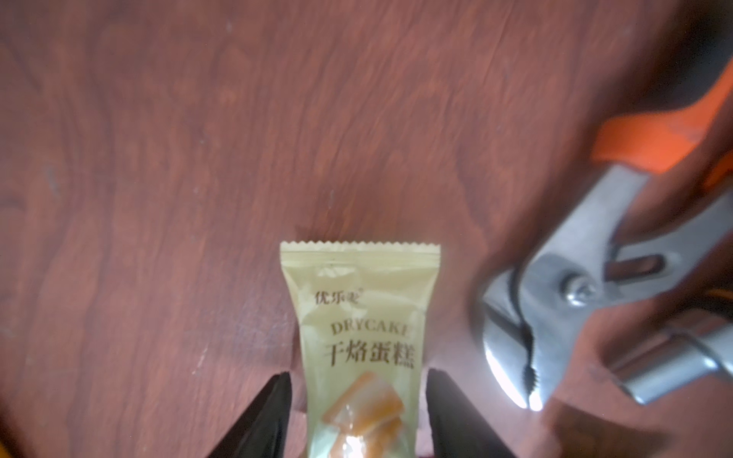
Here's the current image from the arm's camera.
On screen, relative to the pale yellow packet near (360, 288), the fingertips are lower.
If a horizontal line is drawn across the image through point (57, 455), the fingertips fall above it.
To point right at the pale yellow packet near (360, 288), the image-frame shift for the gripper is up.
